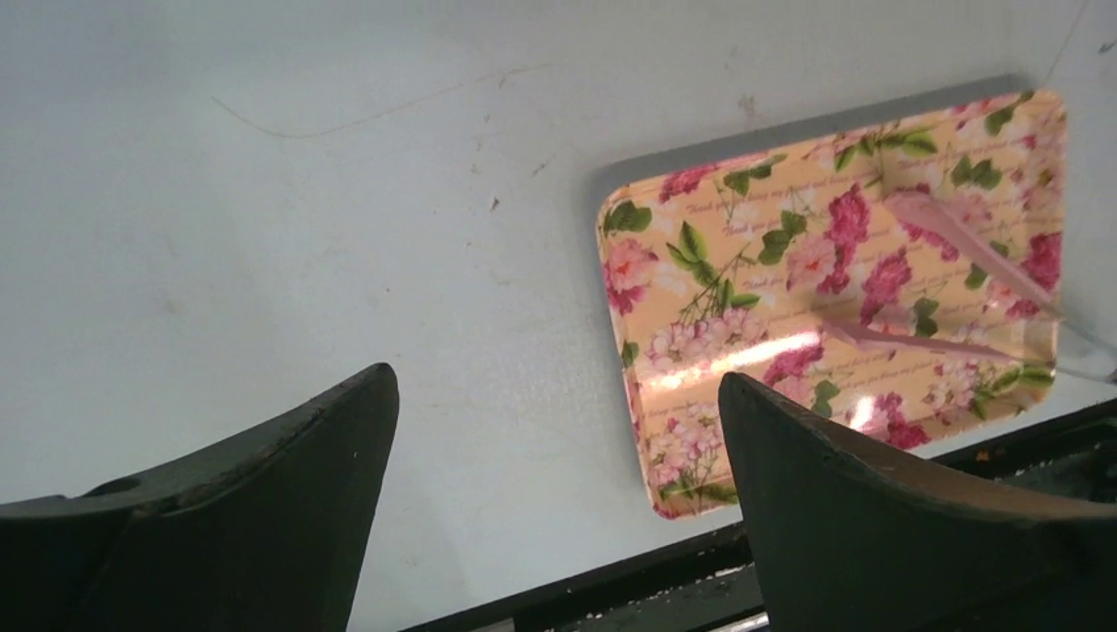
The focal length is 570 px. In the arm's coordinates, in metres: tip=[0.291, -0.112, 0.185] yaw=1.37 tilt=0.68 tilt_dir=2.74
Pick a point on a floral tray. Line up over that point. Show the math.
Floral tray: at (754, 242)
Going straight down, the gripper lands at: (506, 283)
Offset right in the image: about 0.145 m
Offset up in the image: about 0.020 m
Image right, in the arm's axes = (cos(yaw), sin(yaw)) = (cos(1.37), sin(1.37)) = (0.199, 0.980)
Image up, in the arm's axes = (-sin(yaw), cos(yaw)) = (-0.980, 0.199)
Move = offset right * image right + offset up * image up = 0.145 * (0.199, 0.980) + 0.020 * (-0.980, 0.199) = (0.009, 0.146) m
New position = tip + move = (0.291, -0.112) + (0.009, 0.146) = (0.300, 0.034) m
Length of the move = sqrt(0.009^2 + 0.146^2) = 0.146 m
Lined up before moving (within 0.02 m)? 0.146 >= 0.02, so no
